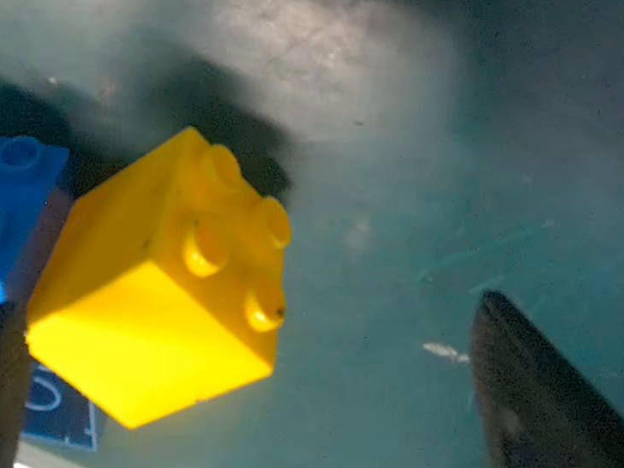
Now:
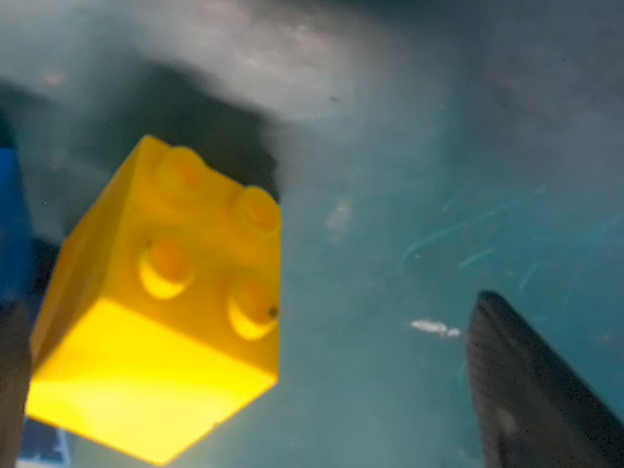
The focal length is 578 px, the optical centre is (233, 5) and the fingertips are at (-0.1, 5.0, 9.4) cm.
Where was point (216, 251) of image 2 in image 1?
[239, 246]
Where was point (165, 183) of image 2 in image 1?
[205, 174]
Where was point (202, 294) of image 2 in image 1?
[228, 281]
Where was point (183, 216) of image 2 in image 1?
[218, 207]
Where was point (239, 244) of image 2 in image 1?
[254, 245]
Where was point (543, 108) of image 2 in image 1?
[553, 145]
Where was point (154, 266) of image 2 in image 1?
[197, 243]
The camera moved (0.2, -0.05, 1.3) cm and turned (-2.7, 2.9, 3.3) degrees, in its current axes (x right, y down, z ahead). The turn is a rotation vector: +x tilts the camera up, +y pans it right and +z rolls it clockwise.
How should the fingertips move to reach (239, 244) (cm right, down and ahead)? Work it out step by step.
In image 1: (254, 245)
Lens distortion: small
Without the rotation = (254, 245) rotated by (2.7, -2.9, -3.3) degrees = (237, 213)
Disparity in y = 213 - 244 = -31 px
Pixels from centre = 213 - 5 = 208 px
Depth = (focal length * move down - pixels from centre * move ahead) / disparity = (578 * (-0.05) - 208 * 1.3) / (-31) = (-28.9 - 270.4) / (-31) = -299.3 / (-31) = 9.7 cm
Right of the camera ≈ 0.1 cm
Down from the camera ≈ 3.7 cm
Offset = (right, down, depth) - fingertips = (0.1, 3.7, 9.7) - (-0.1, 5.0, 9.4) = (0.2, -1.3, 0.3) cm
Between the fingers? maybe
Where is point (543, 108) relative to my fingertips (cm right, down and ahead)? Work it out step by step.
In image 1: (553, 145)
Lens distortion: small
Without the rotation = (553, 145) rotated by (2.7, -2.9, -3.3) degrees = (519, 96)
Disparity in x = 519 - 543 = -24 px
Pixels from centre = 519 - 233 = 286 px
Depth = (focal length * move right - pixels from centre * move ahead) / disparity = (578 * 0.2 - 286 * 1.3) / (-24) = (115.6 - 371.8) / (-24) = -256.2 / (-24) = 10.7 cm
Right of the camera = (x - centre x) * depth / focal length = (543 - 233) * 10.7 / 578 = 5.7 cm
Down from the camera = (y - centre y) * depth / focal length = (108 - 5) * 10.7 / 578 = 1.9 cm
Offset = (right, down, depth) - fingertips = (5.7, 1.9, 10.7) - (-0.1, 5.0, 9.4) = (5.8, -3.1, 1.3) cm
Between the fingers? no
